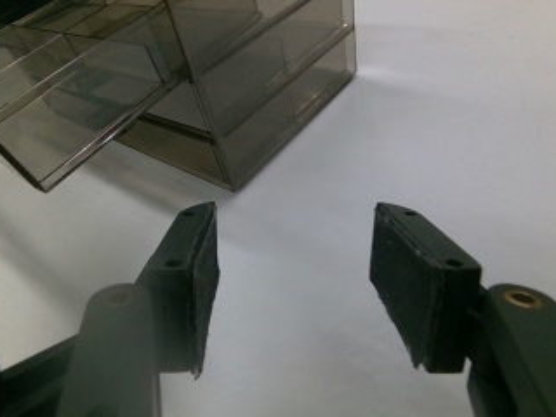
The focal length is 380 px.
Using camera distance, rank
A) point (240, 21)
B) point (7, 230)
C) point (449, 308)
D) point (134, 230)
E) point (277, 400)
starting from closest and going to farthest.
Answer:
point (449, 308), point (277, 400), point (240, 21), point (134, 230), point (7, 230)

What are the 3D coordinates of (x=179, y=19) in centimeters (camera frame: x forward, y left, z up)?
(14.4, 3.8, 7.3)

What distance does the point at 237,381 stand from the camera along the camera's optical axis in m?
0.138

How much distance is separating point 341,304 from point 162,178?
138mm

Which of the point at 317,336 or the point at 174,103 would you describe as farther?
the point at 174,103

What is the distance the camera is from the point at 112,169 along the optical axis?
9.80 inches

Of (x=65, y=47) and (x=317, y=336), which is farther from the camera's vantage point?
(x=65, y=47)

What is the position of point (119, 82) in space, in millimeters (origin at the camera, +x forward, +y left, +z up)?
(137, 59, 47)

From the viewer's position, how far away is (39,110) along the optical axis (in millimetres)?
118

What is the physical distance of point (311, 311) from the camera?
0.497ft

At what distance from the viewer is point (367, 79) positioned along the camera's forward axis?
259 mm

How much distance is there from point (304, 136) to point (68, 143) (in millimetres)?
137

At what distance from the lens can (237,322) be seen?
6.07 inches

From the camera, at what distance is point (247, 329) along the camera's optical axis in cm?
15.1

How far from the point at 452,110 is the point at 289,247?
128mm

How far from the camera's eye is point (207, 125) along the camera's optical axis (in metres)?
0.177

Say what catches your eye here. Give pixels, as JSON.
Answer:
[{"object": "smoky clear drawer box", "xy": [181, 79]}]

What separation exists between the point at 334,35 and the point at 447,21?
0.118m
